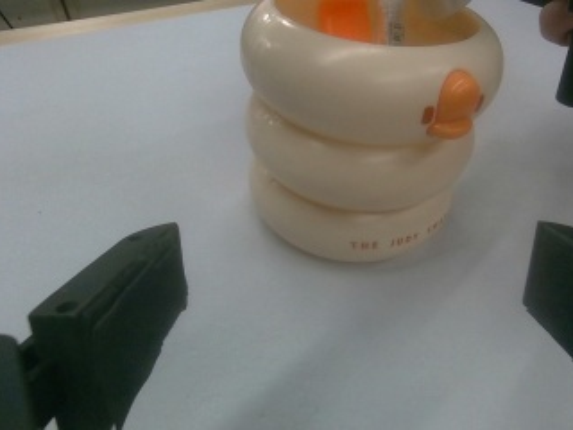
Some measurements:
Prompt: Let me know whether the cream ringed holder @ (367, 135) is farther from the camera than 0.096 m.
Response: Yes

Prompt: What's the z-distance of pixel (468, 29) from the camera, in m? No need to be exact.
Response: 0.15 m

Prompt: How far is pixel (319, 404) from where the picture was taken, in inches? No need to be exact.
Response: 5 in

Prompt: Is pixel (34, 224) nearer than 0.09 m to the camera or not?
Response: No

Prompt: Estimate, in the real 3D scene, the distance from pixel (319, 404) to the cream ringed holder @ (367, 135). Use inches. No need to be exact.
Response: 4 in

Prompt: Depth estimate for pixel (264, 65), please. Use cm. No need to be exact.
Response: 13 cm

